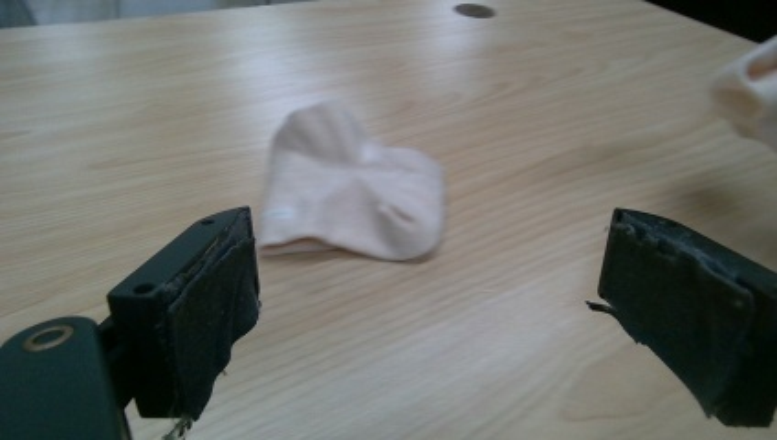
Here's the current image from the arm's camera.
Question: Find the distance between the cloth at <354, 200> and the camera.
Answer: The cloth at <354, 200> appears at a camera distance of 20.0cm.

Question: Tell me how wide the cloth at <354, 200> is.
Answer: The true width of the cloth at <354, 200> is 9.4cm.

